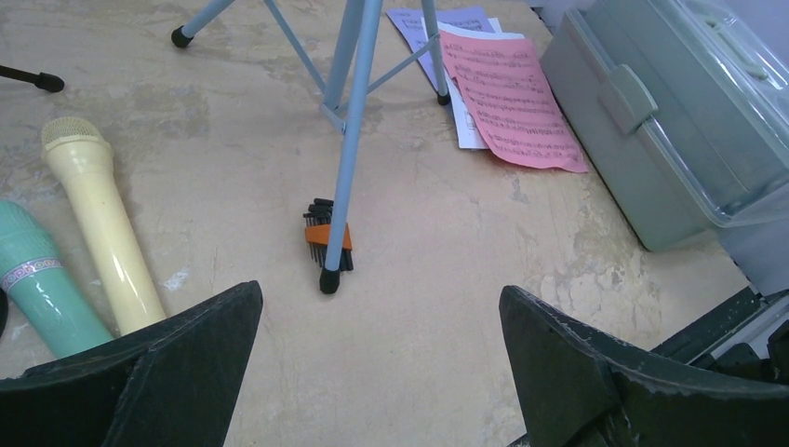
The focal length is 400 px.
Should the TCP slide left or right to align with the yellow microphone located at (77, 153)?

Hmm, left.

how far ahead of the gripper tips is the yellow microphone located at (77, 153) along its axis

About 18.8 centimetres, forward only.

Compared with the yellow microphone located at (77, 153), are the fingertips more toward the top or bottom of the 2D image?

The fingertips are nearer the bottom of the 2D image than the yellow microphone located at (77, 153).

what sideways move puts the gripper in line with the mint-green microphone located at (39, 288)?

Close to 25.0 centimetres to the left.

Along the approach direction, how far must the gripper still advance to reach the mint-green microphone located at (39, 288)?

7.5 centimetres forward.

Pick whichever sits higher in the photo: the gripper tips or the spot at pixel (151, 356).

In the photo, the gripper tips appear higher than the spot at pixel (151, 356).

